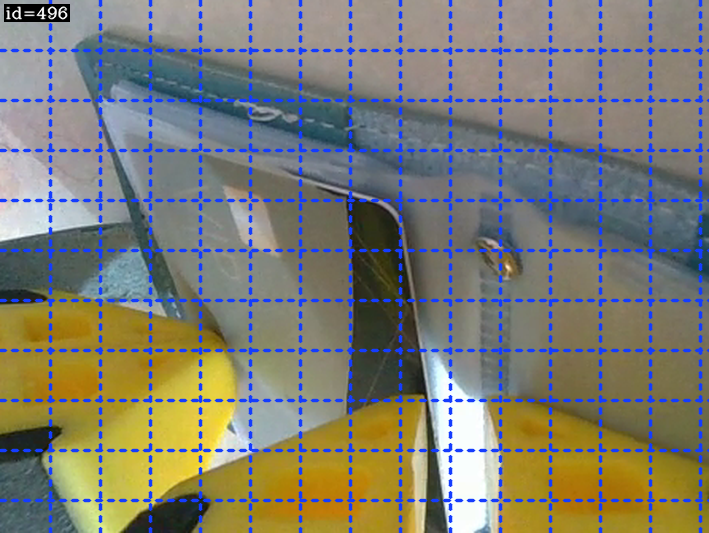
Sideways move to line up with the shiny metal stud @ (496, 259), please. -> Around 0.5 centimeters to the right.
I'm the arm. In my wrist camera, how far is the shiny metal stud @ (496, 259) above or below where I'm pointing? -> Just 3.2 centimeters up.
